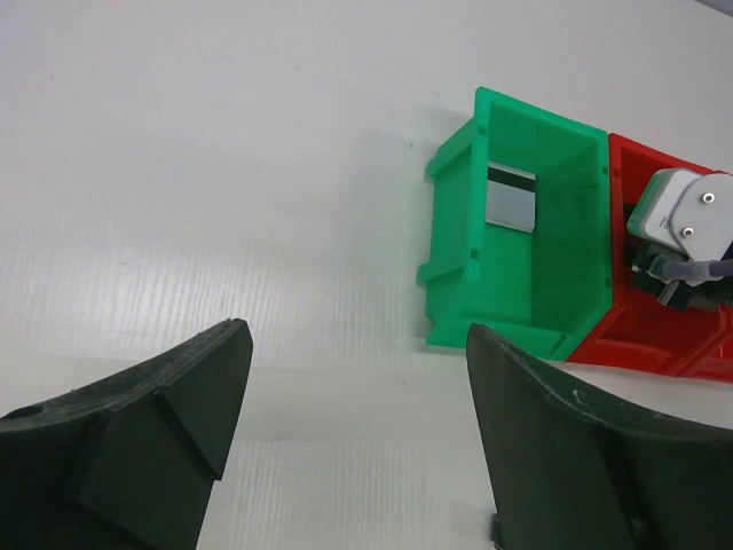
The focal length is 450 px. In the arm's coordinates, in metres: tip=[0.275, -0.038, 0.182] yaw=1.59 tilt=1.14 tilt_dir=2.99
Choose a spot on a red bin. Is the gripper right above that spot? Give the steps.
Red bin: at (643, 335)
Spot straight below the gripper: (281, 352)
Offset right in the image ≈ 0.325 m
Offset up in the image ≈ 0.023 m
Image right, in the arm's axes = (cos(yaw), sin(yaw)) = (cos(1.59), sin(1.59)) = (-0.019, 1.000)
Image up, in the arm's axes = (-sin(yaw), cos(yaw)) = (-1.000, -0.019)
Move = offset right × image right + offset up × image up = 0.325 × (-0.019, 1.000) + 0.023 × (-1.000, -0.019) = (-0.029, 0.325) m
Goal = tip + move = (0.275, -0.038) + (-0.029, 0.325) = (0.246, 0.287) m
Length of the move = √((-0.029)² + 0.325²) = 0.326 m
Lined up (within 0.02 m)? 0.326 ≥ 0.02, so no
